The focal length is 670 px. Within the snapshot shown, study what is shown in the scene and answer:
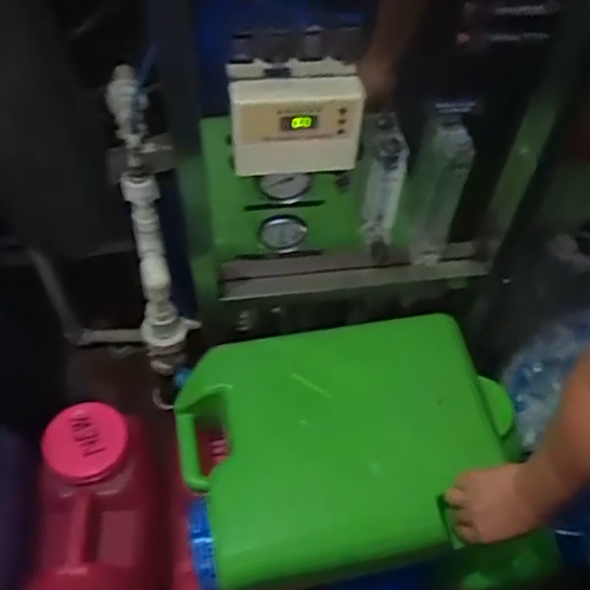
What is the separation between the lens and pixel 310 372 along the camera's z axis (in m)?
0.900

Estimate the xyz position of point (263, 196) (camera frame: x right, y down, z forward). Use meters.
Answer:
(-0.038, -0.119, 0.825)

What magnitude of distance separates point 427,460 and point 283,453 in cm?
19.9

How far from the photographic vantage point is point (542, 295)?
1.327 metres

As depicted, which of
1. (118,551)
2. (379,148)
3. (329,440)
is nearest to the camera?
(379,148)

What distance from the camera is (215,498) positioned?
81.9cm

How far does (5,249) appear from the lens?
1.304 meters

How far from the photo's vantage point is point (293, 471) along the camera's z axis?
33.71 inches

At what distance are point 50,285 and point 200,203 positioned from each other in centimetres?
42.2

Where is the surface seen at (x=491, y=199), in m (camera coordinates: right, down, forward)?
(0.272, -0.132, 0.917)

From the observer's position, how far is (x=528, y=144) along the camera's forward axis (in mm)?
804

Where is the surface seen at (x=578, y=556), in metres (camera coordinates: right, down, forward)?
(0.531, 0.491, 1.212)

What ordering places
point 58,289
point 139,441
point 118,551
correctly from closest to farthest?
point 118,551 → point 139,441 → point 58,289

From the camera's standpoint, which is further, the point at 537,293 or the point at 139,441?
the point at 537,293

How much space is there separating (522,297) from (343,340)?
545 mm

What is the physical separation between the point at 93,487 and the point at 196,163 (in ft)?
1.698

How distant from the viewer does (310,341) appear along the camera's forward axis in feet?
3.077

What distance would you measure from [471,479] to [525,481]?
3.97 inches

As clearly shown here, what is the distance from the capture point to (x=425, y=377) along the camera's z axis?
3.006ft

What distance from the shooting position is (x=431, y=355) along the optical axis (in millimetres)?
927

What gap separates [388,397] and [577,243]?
2.184 ft

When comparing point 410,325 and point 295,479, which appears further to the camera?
point 410,325

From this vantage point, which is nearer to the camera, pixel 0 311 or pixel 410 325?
pixel 410 325
